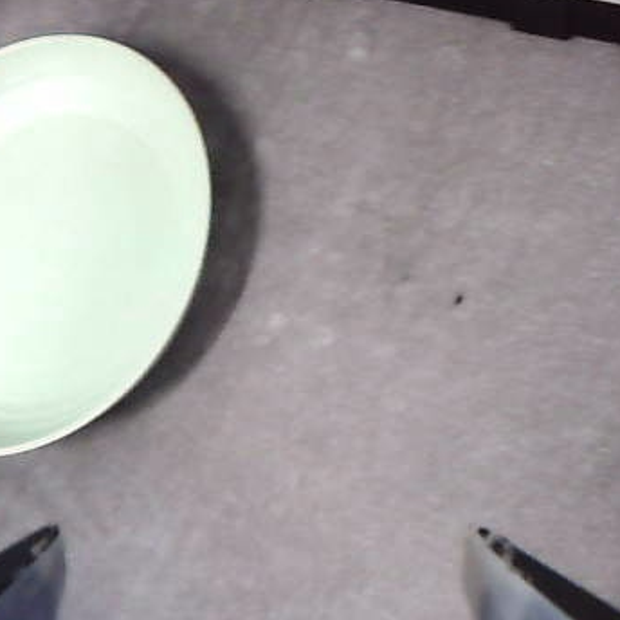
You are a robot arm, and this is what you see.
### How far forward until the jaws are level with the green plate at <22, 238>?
28.0 cm

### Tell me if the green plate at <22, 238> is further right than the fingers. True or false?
false

